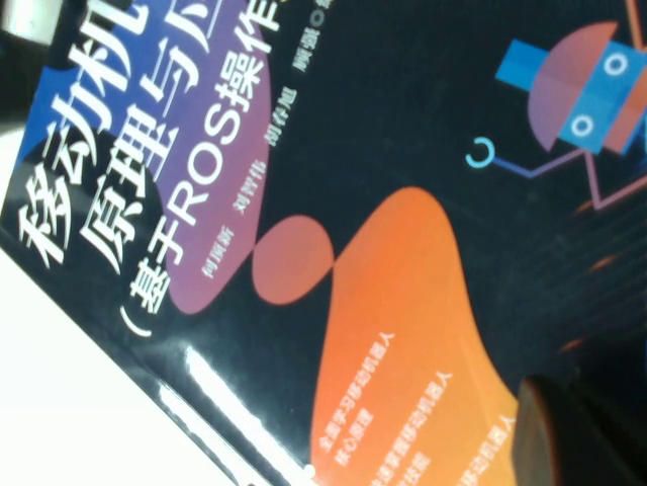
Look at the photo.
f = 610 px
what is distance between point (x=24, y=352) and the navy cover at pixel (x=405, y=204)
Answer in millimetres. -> about 202 mm
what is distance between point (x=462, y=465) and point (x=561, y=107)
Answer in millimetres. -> about 75 mm
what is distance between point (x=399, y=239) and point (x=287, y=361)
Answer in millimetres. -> about 43 mm
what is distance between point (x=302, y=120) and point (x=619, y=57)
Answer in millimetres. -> about 73 mm
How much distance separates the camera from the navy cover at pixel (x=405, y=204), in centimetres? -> about 13.9 cm
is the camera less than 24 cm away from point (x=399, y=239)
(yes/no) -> yes
